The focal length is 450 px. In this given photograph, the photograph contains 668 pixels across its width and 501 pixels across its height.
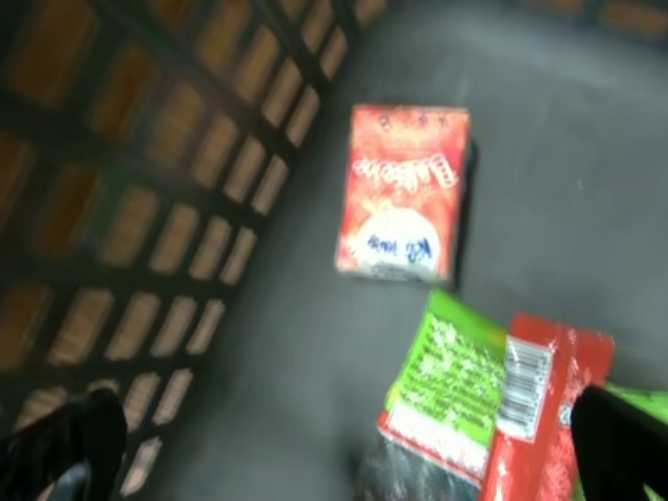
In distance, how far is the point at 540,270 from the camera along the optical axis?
201 mm

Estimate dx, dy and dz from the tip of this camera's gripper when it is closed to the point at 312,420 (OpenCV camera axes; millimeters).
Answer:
(-13, 47, 120)

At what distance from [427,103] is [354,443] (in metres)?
0.167

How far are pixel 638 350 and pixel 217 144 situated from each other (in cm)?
19.1

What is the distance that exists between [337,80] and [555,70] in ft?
0.342

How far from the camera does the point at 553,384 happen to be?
15.4cm

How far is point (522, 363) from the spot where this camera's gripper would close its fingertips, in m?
0.092

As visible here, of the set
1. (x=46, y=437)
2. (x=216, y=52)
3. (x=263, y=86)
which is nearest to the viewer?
(x=46, y=437)

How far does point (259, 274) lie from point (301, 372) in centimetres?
5.1

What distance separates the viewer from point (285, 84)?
187mm

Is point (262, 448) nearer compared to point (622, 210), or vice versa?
point (622, 210)

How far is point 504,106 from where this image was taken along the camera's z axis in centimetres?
21.3

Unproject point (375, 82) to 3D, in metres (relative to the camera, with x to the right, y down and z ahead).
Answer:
(0.021, -0.085, 0.229)

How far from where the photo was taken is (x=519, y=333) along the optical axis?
16.2 centimetres

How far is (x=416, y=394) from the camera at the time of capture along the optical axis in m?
0.190

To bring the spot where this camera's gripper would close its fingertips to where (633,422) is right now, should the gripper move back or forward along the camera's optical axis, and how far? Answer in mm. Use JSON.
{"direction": "back", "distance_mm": 22}

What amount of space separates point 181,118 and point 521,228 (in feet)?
0.495

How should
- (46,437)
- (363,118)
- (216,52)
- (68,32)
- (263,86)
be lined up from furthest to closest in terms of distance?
(363,118) → (263,86) → (216,52) → (68,32) → (46,437)

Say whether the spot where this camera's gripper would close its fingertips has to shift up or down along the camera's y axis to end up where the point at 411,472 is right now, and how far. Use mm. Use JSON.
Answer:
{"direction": "down", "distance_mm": 59}

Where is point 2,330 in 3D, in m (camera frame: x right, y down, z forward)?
(-0.086, 0.021, 0.119)

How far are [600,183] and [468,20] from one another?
0.101 m

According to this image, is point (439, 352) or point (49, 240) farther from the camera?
point (439, 352)

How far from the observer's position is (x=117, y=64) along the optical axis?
121mm

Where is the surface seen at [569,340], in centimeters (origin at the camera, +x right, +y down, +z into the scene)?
(8.3, 3.2, 15.5)

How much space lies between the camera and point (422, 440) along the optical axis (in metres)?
0.187

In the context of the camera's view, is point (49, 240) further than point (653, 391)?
No

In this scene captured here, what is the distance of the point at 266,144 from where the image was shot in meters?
0.191
